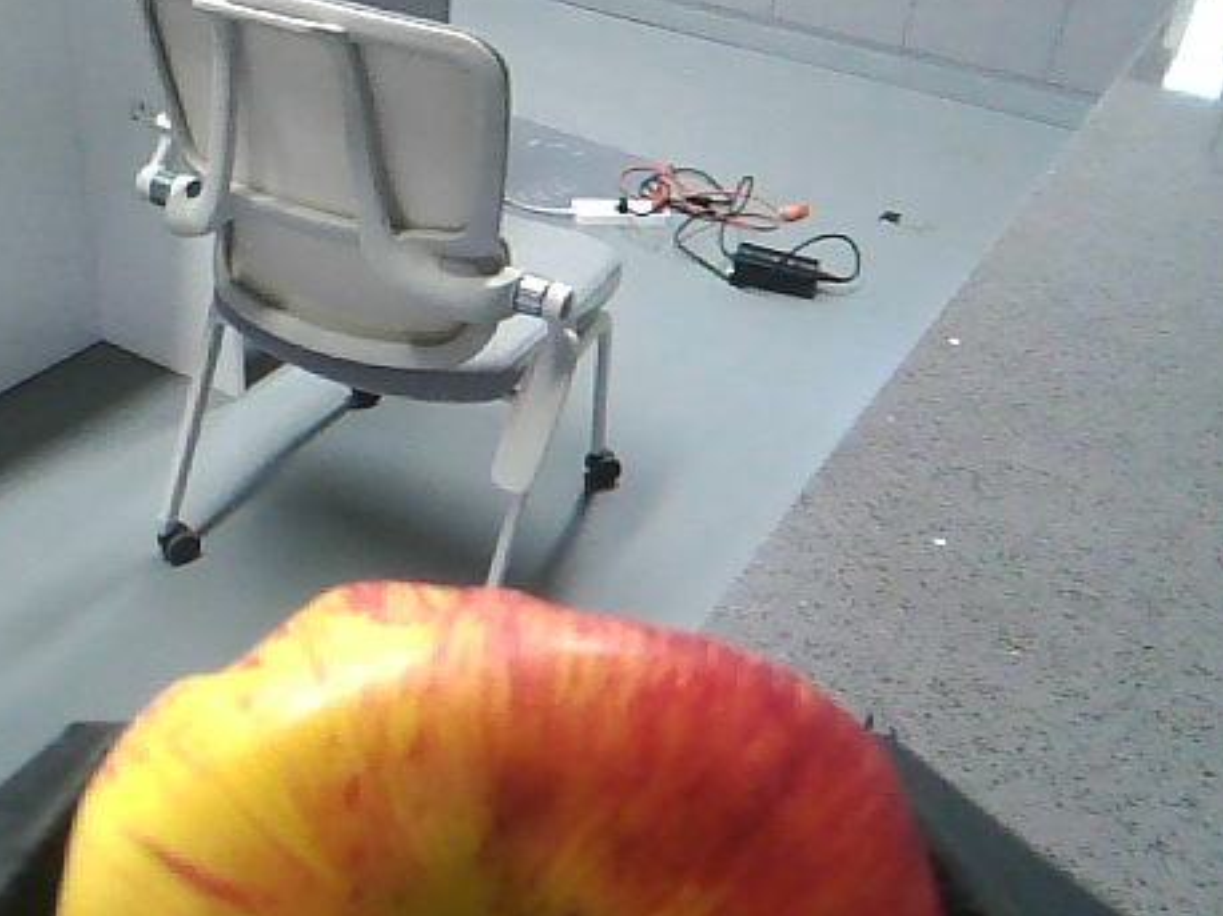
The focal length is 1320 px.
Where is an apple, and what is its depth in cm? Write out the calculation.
Position in the image: (476, 882)
Opposite edges: (65, 879), (933, 879)
Size in the image = 933 - 65 = 868 px
True size ≈ 6.0 cm
Depth = focal length * true size / size in the image = 1320 * 6.0 / 868 = 9.1 cm
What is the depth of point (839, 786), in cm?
9.2
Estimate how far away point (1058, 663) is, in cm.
61.0
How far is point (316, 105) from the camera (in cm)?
133.5
